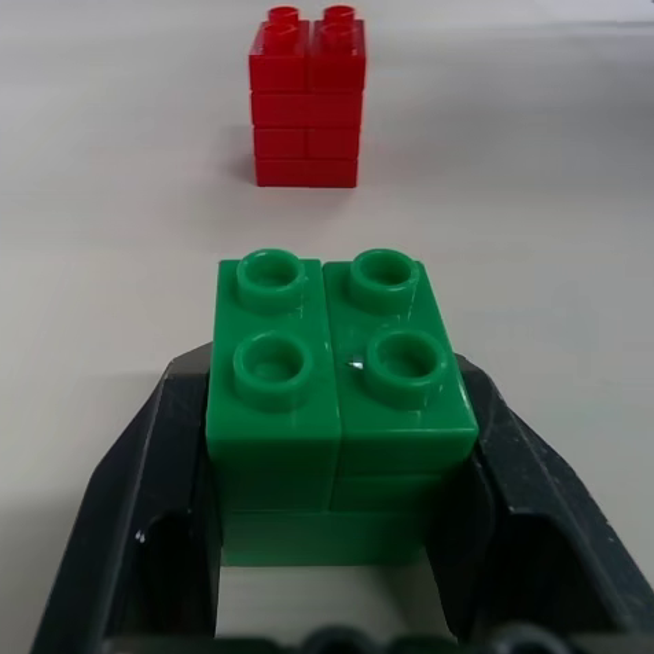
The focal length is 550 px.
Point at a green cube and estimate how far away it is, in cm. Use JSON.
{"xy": [272, 399], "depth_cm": 6.4}
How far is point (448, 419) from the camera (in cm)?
6.4
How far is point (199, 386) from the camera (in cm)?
7.6
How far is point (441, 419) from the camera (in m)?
0.064
